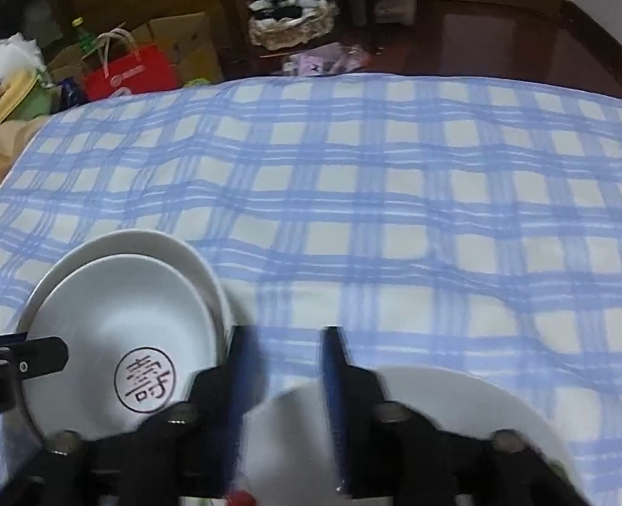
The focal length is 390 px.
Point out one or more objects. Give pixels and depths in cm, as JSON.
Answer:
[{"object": "red bag", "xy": [129, 73], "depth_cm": 82.9}, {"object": "larger white bowl", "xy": [186, 250], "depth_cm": 19.3}, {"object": "red character stamp", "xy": [145, 380], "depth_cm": 20.3}]

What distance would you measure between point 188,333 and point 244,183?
0.134m

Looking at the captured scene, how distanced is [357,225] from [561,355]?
15.5cm

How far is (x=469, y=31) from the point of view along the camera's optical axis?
1319mm

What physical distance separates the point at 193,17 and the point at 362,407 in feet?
3.991

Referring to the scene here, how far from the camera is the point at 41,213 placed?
0.313 metres

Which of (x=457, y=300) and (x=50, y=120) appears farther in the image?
(x=50, y=120)

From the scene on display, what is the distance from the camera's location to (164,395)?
0.647ft

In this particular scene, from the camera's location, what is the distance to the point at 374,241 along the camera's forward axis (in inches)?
9.74

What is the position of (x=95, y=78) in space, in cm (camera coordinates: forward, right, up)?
(81.5, -54.9, 44.7)

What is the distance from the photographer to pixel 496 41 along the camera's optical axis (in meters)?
1.266

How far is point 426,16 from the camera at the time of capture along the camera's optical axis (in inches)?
55.18

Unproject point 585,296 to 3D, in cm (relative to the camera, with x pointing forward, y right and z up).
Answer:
(20.0, 17.4, -2.9)

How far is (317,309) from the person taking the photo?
21.4cm

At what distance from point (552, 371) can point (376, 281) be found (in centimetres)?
11.3

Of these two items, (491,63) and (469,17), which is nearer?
(491,63)

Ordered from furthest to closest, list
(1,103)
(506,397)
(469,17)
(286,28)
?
1. (469,17)
2. (286,28)
3. (1,103)
4. (506,397)

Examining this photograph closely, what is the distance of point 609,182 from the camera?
0.797ft
